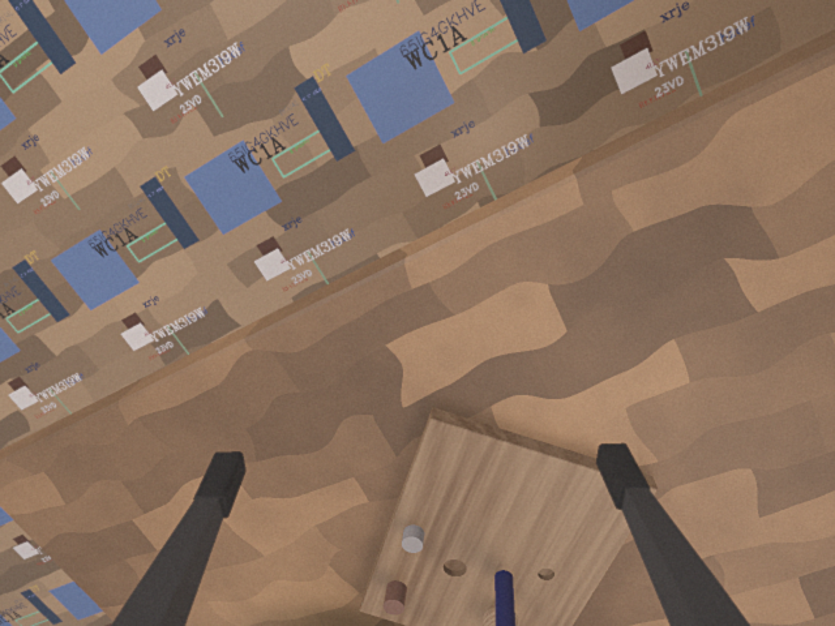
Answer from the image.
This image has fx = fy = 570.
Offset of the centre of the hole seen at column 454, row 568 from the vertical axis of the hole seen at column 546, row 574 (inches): 2.0
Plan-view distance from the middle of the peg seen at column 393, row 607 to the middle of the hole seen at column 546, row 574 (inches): 3.5
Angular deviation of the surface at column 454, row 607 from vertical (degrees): 90
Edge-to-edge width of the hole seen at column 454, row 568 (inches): 0.5
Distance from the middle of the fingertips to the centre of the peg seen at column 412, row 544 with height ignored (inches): 5.8
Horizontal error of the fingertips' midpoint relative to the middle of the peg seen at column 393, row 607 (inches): 7.6
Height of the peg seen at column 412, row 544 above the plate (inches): 0.3
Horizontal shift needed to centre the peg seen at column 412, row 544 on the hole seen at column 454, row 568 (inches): 1.3
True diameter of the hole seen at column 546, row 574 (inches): 0.4
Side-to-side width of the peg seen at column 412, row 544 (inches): 0.5
